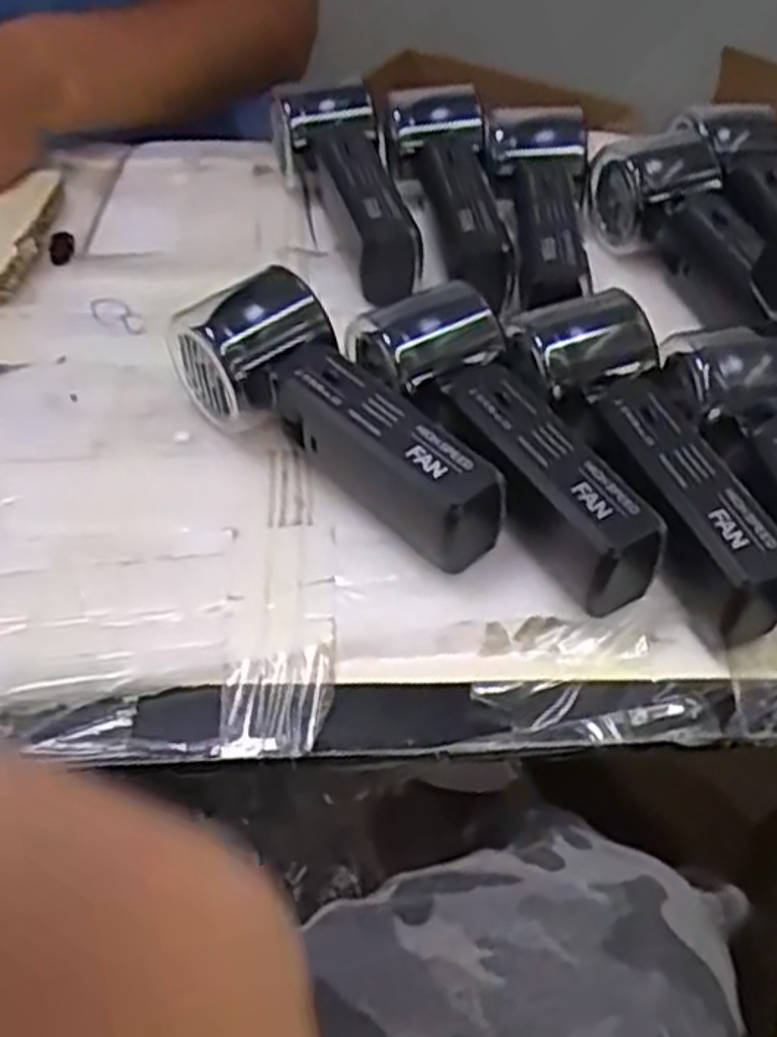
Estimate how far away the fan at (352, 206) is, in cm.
51.0
